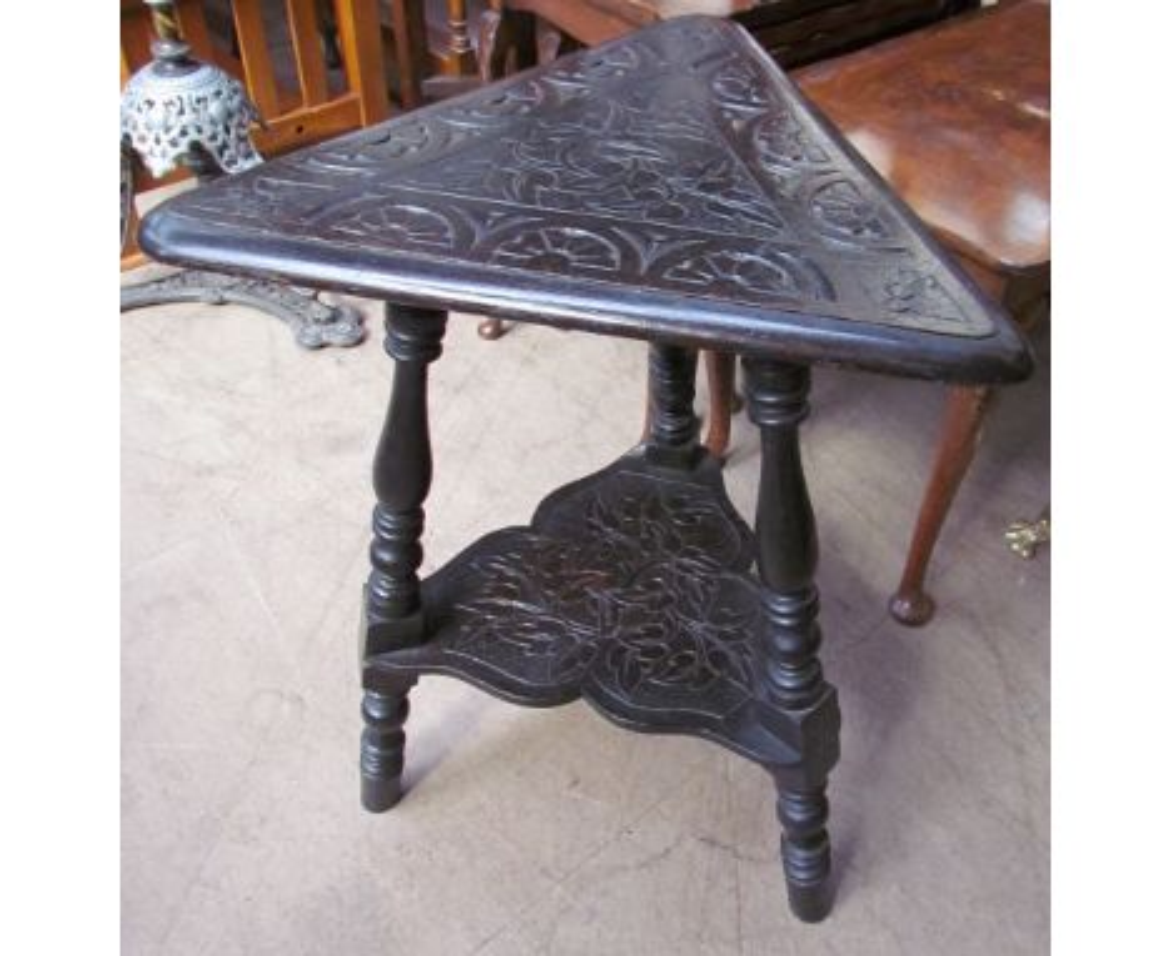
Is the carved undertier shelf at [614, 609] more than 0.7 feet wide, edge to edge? Yes
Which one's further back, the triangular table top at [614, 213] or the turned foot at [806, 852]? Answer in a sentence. I think the turned foot.
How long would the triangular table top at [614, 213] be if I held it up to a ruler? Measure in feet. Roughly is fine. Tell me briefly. About 2 feet, I think.
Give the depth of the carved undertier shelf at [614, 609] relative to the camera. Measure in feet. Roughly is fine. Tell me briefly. About 5 feet.
